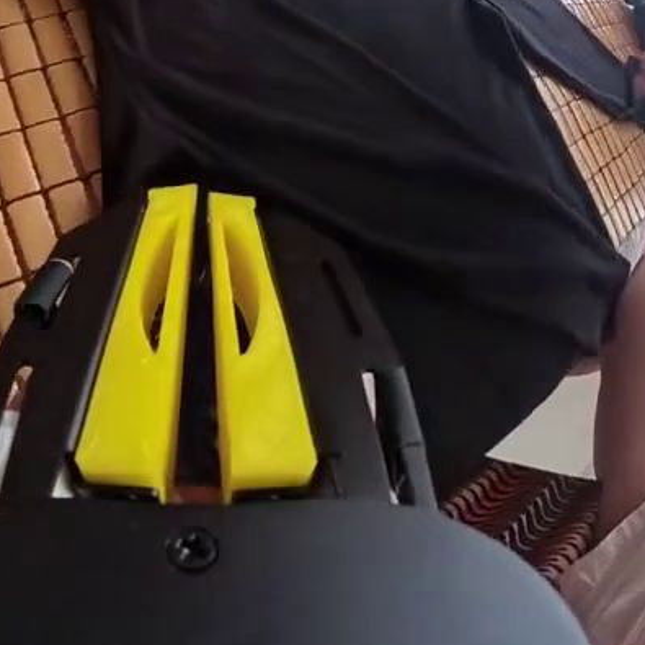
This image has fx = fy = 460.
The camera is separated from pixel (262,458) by 7.0 cm.
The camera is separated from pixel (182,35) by 25.1 cm.
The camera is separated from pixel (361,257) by 31.2 cm.
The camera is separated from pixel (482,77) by 38.0 cm.
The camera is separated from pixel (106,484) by 6.4 cm.
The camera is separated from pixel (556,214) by 40.5 cm.
